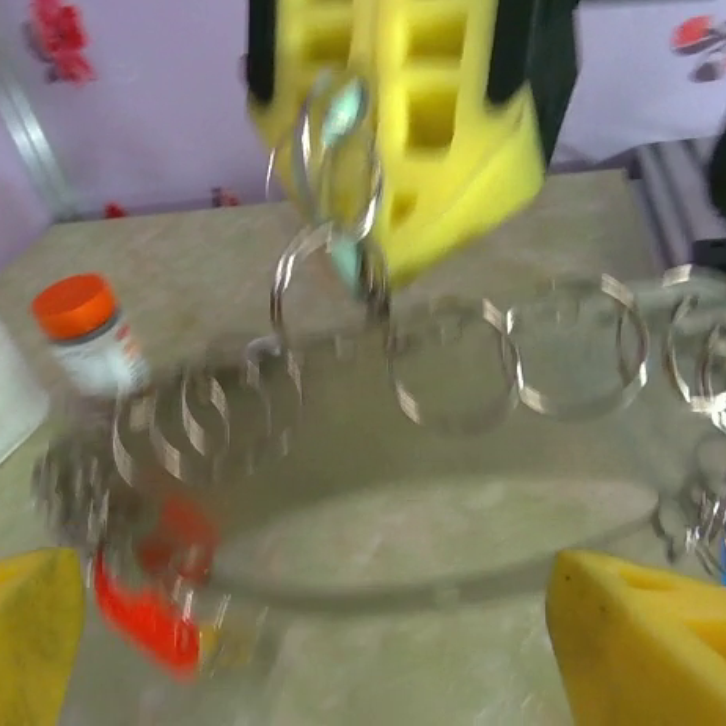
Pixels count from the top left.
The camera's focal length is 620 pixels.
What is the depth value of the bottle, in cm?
39 cm.
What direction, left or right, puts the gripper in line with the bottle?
Left.
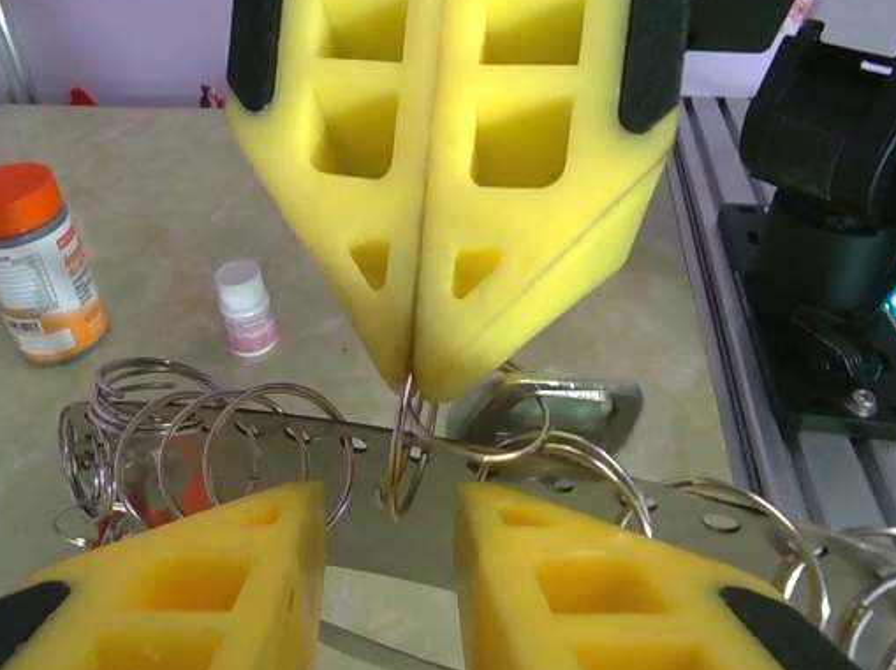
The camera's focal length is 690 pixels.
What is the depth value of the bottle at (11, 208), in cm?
35 cm.
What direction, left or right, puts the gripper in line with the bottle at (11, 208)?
Left.
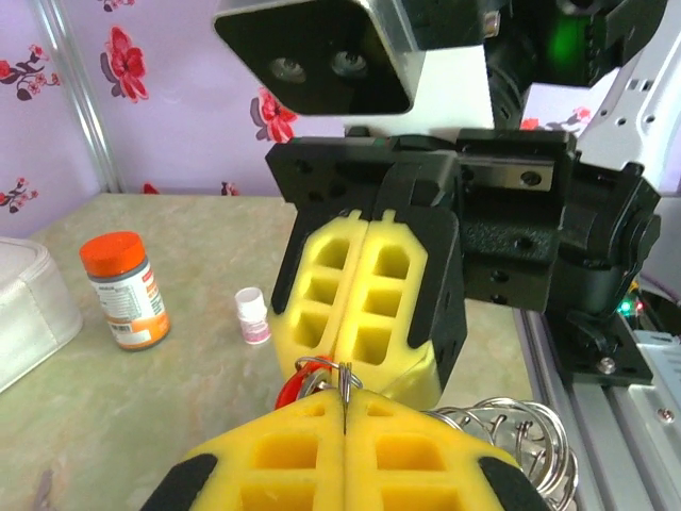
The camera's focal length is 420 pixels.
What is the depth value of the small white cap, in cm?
39 cm.
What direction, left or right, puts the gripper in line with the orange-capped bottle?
Left.
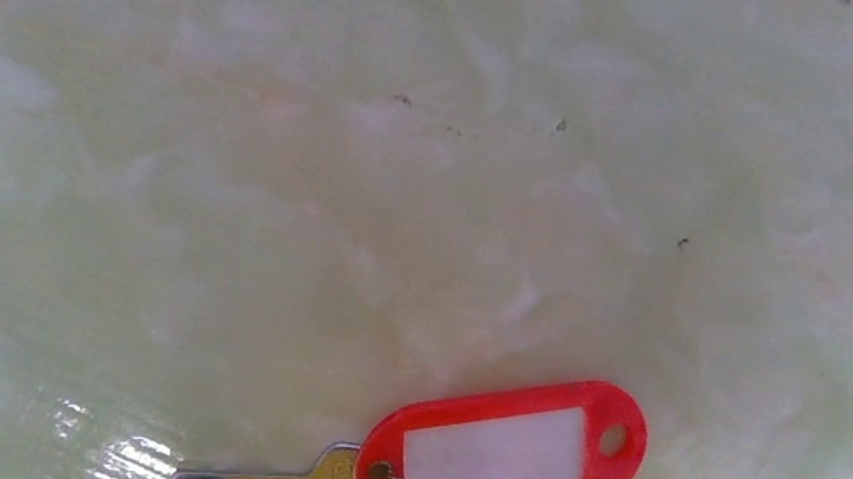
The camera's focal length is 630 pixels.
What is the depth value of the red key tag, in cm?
10 cm.
